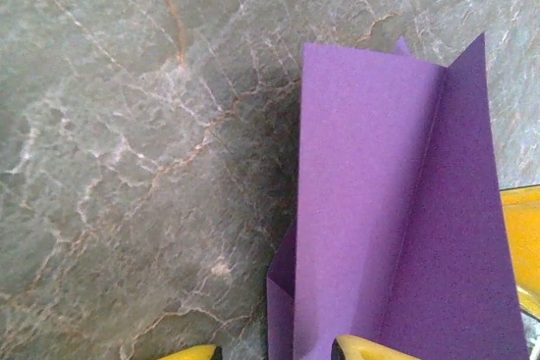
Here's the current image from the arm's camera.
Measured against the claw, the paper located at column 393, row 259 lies right.
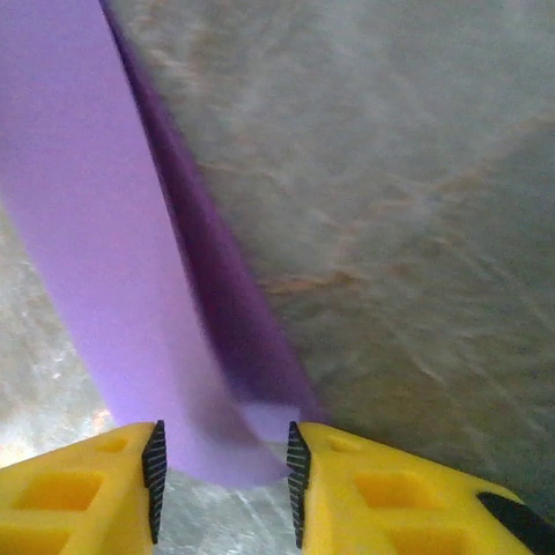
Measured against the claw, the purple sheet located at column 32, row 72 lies left.
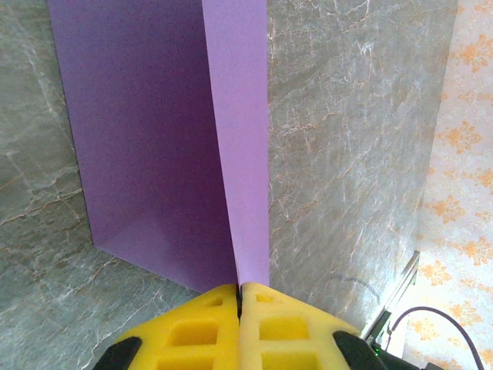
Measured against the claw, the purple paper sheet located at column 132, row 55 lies left.
